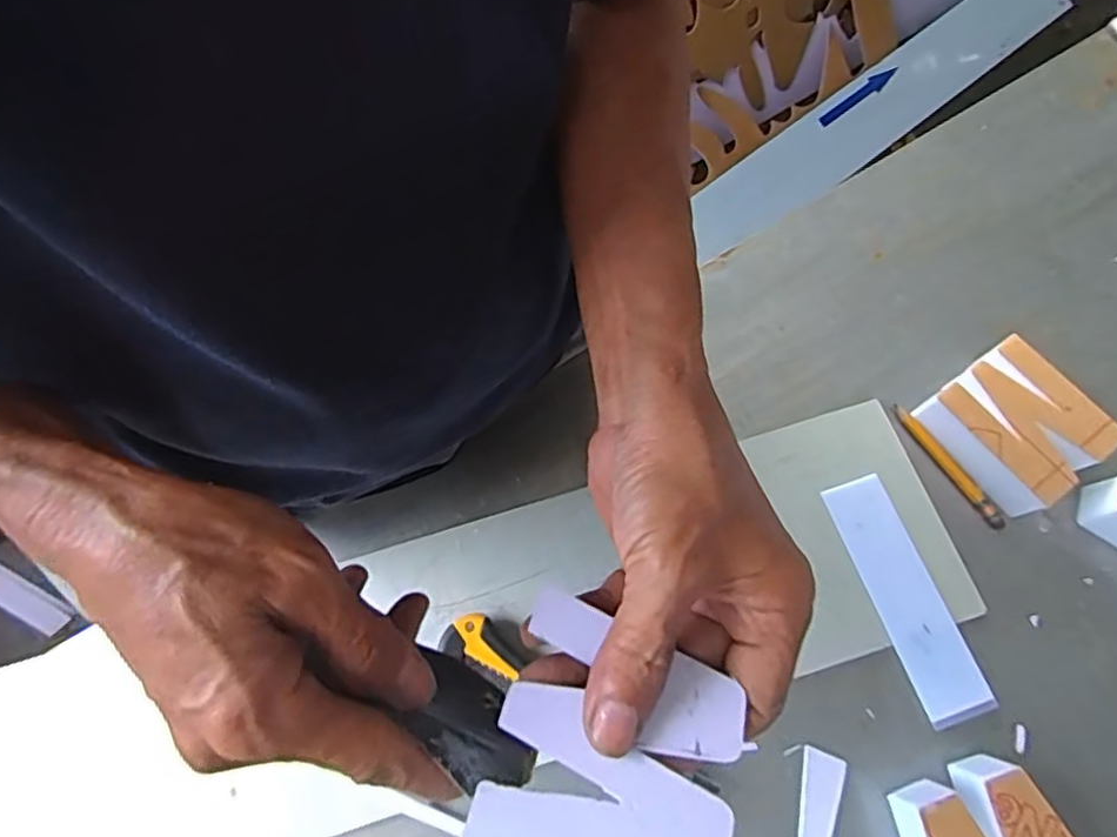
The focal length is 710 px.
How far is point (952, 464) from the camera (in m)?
0.455
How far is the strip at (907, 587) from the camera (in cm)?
42.6
